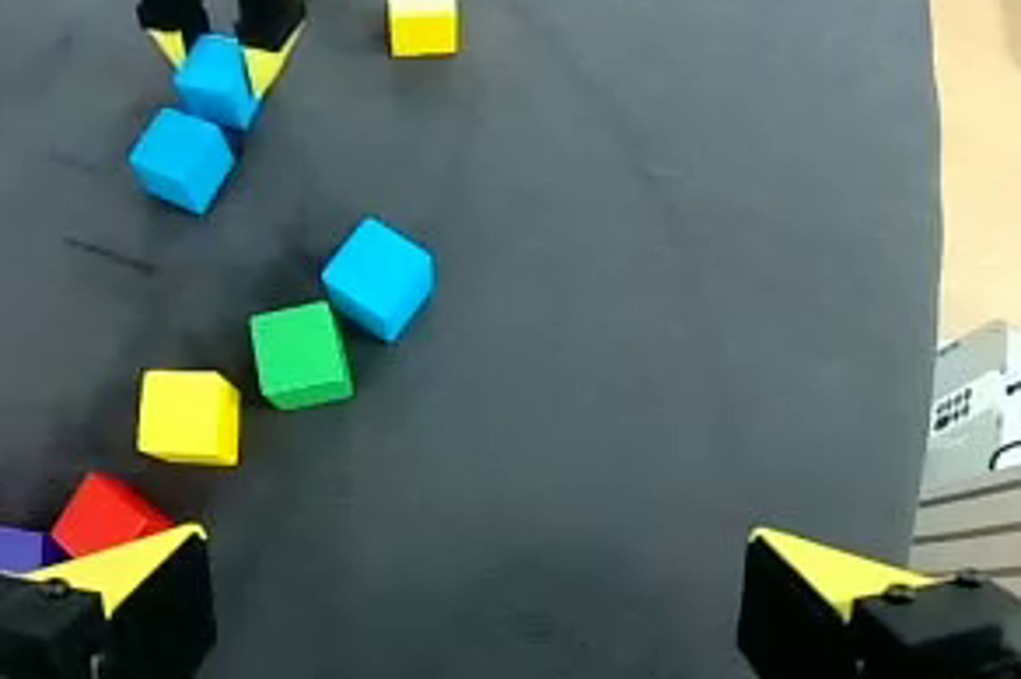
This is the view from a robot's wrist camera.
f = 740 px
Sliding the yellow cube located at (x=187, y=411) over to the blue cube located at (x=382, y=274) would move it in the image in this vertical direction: up.
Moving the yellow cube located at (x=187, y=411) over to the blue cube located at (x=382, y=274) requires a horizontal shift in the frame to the right.
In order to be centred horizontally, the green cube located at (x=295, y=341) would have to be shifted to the right.
